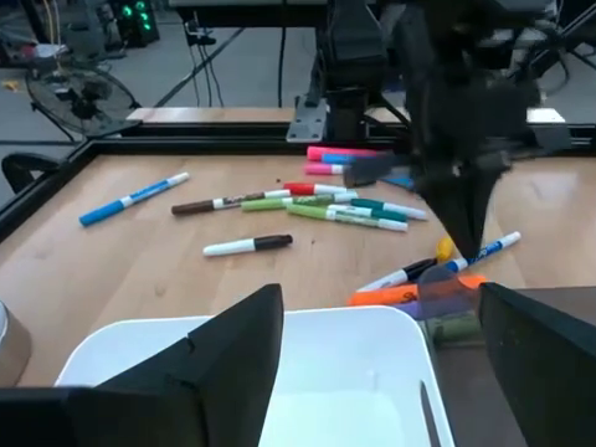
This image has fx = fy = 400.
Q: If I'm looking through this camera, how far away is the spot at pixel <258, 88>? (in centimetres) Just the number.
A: 305.7
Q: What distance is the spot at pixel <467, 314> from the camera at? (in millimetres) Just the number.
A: 283
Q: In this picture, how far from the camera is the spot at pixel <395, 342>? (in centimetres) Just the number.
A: 23.7
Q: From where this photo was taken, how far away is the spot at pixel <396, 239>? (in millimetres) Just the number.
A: 409
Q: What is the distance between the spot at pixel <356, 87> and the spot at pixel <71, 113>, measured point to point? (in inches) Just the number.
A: 88.5
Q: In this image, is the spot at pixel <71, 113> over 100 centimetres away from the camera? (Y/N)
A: Y
